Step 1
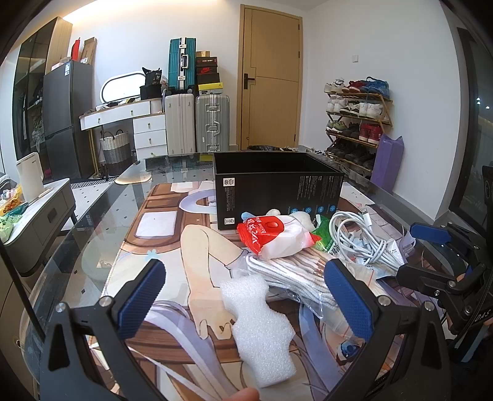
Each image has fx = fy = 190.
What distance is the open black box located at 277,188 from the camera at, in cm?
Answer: 22.8 centimetres
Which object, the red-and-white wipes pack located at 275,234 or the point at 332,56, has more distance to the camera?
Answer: The point at 332,56
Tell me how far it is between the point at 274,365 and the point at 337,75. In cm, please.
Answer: 243.0 centimetres
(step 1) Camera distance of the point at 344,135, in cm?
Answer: 153.3 centimetres
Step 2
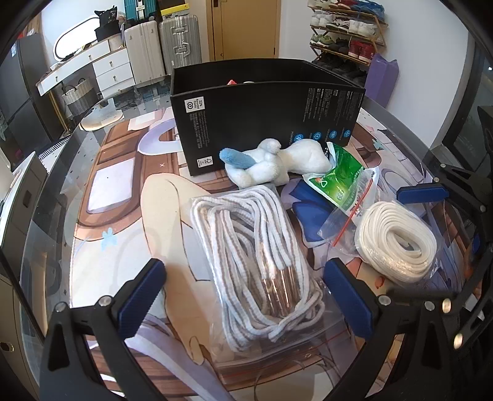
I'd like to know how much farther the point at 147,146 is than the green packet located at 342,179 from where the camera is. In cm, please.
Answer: 5.5 centimetres
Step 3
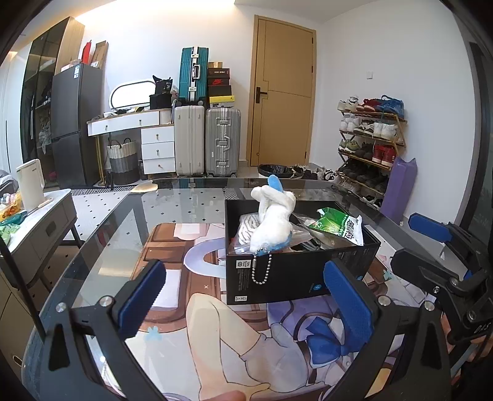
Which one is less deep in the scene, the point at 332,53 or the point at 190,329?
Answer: The point at 190,329
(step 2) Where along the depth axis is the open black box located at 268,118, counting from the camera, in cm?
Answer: 13.5 centimetres
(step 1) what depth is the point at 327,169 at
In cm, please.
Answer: 27.0 centimetres
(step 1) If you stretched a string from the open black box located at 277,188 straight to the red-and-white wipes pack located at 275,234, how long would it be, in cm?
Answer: 8.7 centimetres
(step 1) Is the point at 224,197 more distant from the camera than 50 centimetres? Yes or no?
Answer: No
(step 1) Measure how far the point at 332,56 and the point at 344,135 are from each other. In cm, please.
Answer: 110.7 centimetres
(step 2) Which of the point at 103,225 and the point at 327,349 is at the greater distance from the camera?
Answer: The point at 103,225
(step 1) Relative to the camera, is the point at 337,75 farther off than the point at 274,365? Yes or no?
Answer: Yes
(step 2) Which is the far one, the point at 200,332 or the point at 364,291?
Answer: The point at 200,332
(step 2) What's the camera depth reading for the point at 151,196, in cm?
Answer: 14.9 centimetres
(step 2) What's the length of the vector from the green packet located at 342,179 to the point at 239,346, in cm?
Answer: 13.7 centimetres
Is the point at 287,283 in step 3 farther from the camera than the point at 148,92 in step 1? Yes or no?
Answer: No
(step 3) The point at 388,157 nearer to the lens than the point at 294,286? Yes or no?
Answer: No
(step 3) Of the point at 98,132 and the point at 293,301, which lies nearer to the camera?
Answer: The point at 293,301
